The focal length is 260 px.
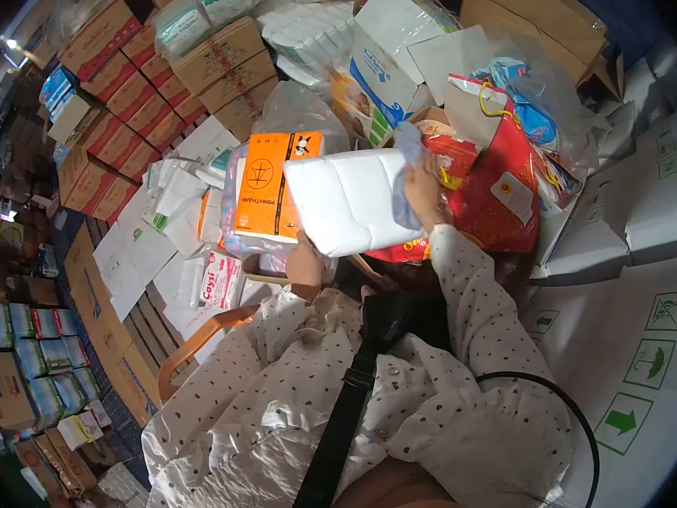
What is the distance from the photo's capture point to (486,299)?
0.311m

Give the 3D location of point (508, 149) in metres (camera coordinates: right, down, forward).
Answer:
(0.394, -0.243, 0.474)

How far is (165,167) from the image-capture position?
1320 millimetres

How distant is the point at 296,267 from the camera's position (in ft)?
1.466

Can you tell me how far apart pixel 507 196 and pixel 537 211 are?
0.335 feet

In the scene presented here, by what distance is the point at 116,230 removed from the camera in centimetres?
155.9

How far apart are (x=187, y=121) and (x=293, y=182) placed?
179.5 centimetres

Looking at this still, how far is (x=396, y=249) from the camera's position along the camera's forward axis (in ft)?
1.908

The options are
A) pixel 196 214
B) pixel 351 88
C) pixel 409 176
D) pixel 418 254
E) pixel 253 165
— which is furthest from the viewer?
pixel 196 214

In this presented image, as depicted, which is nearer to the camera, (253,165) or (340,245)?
(340,245)

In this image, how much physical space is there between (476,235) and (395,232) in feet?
0.660

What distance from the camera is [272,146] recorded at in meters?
0.642

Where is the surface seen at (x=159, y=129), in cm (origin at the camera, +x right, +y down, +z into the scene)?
(-130.9, -90.5, 140.6)

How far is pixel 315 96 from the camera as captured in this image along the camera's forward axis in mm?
840

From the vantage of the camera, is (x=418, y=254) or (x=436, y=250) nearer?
(x=436, y=250)

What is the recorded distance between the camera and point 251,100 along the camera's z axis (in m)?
1.271

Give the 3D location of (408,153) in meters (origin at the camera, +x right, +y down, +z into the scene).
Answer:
(0.146, -0.209, 0.497)

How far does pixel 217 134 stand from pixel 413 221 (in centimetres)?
165.0

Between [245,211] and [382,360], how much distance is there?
54.6 cm

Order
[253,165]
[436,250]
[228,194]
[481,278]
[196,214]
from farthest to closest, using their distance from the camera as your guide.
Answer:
[196,214] > [228,194] > [253,165] > [436,250] > [481,278]

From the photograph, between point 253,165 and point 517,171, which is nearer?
point 517,171

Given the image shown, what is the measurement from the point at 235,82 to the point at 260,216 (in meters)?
0.930

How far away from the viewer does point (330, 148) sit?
0.672 m
